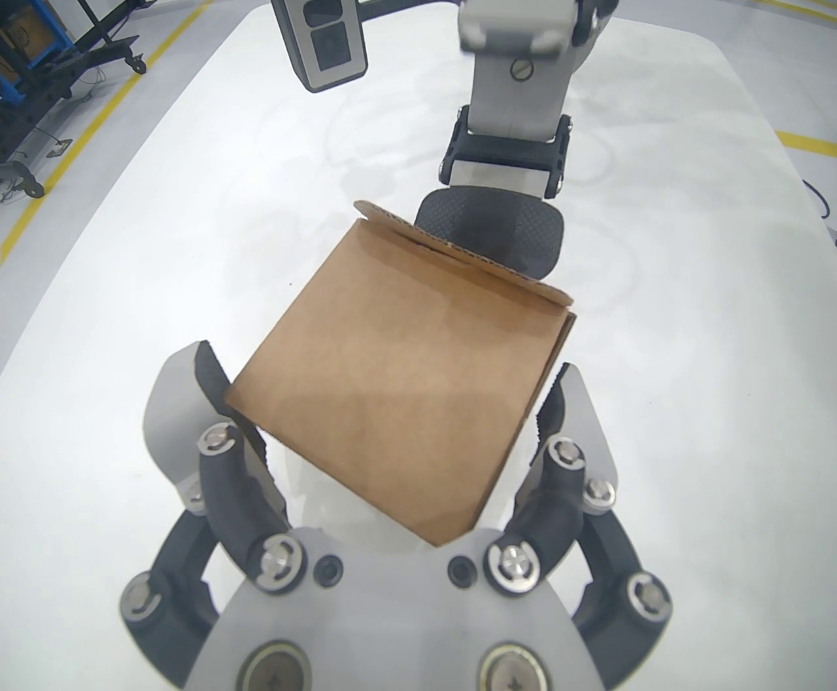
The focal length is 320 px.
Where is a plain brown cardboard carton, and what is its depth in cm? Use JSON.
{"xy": [405, 368], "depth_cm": 9.4}
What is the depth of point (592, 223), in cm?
21.4
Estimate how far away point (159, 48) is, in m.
1.723
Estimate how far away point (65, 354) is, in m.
0.192
